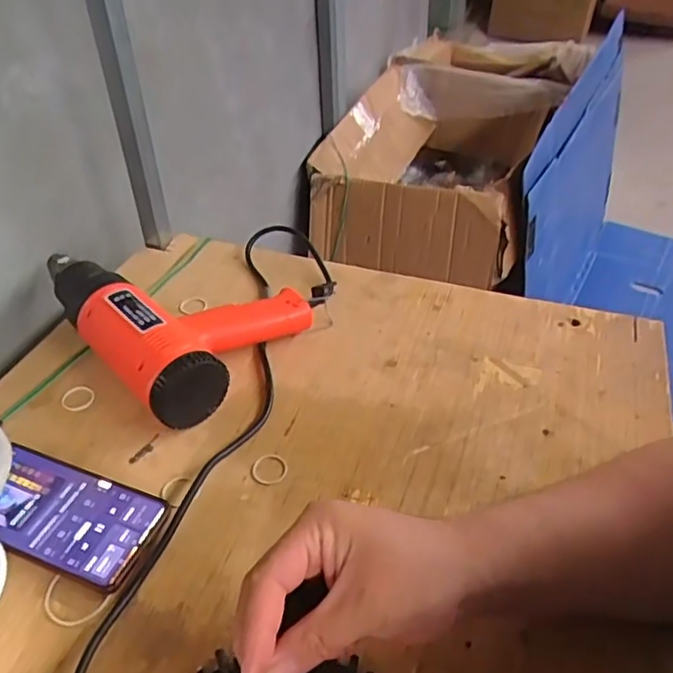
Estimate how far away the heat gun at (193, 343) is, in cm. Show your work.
Edges: (52, 282), (313, 321)
Physical size ≈ 26.4 cm
Apparent size = √((313 − 52)² + (321 − 282)²) = 264 px
Focal length ≈ 620 px
Distance = focal length × physical size ÷ apparent size = 620 × 26.4 ÷ 264 = 62.0 cm
